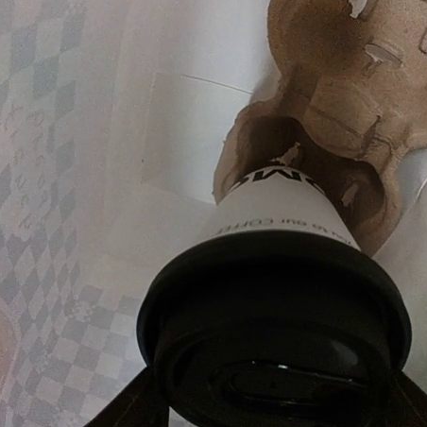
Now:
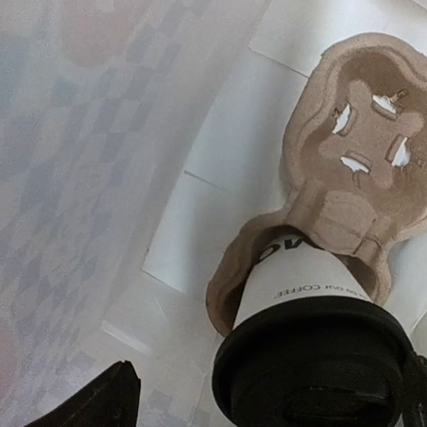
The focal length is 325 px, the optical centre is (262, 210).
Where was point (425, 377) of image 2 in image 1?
on the gripper
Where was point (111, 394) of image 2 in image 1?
on the gripper
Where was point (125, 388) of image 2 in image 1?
on the gripper
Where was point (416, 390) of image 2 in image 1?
on the gripper
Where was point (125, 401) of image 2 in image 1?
on the gripper
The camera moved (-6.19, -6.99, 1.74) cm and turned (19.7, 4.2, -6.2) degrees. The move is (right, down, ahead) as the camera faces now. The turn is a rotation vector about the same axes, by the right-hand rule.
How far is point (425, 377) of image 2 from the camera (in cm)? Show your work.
Match in image 1: it moves with the camera, so can't triangulate
Depth by eye ≈ 7.5 cm
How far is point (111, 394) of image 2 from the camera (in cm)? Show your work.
Match in image 1: it moves with the camera, so can't triangulate
Depth by eye ≈ 7.5 cm
